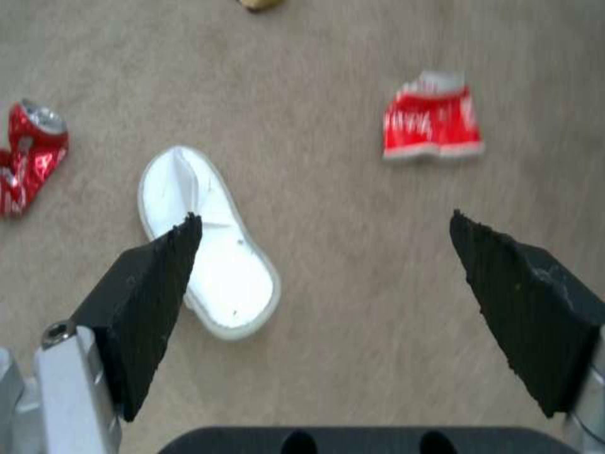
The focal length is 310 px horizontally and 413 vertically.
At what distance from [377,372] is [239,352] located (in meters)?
0.160

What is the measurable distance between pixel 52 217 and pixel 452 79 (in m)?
0.583

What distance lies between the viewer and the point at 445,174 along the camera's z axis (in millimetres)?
468

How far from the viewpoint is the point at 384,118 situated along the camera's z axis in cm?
49.8

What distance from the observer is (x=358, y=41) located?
584 mm

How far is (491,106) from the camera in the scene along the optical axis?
0.530m

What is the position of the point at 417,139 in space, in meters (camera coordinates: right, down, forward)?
(0.173, -0.100, 0.461)

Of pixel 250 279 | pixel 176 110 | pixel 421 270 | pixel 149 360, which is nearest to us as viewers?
pixel 149 360

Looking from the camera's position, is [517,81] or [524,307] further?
[517,81]

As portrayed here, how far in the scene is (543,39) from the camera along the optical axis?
2.013 ft

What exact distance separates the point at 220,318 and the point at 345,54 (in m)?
0.434

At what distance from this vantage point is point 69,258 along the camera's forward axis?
1.267ft

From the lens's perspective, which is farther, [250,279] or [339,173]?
[339,173]

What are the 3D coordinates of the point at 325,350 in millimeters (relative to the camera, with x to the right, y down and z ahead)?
(26, 108, 357)

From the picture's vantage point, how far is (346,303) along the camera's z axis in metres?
0.381

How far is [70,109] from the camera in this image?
48.5 centimetres

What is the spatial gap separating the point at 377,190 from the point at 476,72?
0.976 ft

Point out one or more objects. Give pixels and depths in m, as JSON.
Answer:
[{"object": "red wrapper", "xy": [432, 120], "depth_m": 0.468}, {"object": "white slipper", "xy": [215, 252], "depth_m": 0.346}]
